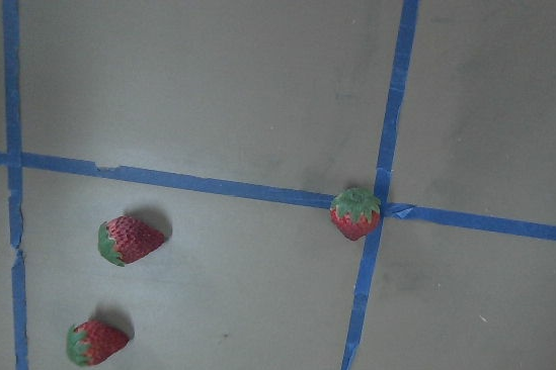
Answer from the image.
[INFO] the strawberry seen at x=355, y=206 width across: 2.9cm
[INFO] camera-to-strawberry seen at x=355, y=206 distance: 28.6cm
